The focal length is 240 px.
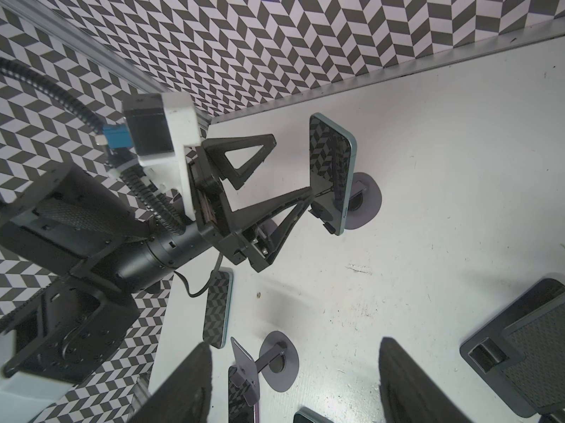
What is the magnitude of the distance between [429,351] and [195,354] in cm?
30.4

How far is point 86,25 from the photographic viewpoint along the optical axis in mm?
487

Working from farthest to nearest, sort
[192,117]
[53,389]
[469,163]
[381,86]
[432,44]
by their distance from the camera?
[381,86] > [432,44] > [469,163] > [53,389] > [192,117]

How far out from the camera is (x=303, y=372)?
359mm

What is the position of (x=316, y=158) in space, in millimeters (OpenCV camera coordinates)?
(42, -59, 289)

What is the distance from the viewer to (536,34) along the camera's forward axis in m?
0.297

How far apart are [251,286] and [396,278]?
0.256 meters

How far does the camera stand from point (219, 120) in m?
0.667

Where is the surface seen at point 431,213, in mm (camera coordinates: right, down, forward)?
(194, 2, 314)

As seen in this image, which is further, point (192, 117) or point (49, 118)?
point (49, 118)

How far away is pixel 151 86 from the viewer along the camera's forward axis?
1.992ft

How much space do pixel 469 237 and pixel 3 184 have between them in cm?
77.8

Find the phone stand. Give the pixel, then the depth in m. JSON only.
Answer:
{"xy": [365, 200], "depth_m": 0.367}

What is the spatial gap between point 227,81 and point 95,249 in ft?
1.489

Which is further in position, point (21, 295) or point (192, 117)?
point (21, 295)

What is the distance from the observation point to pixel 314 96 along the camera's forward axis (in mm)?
485

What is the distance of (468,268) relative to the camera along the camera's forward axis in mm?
279

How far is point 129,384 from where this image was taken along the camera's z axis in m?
0.637
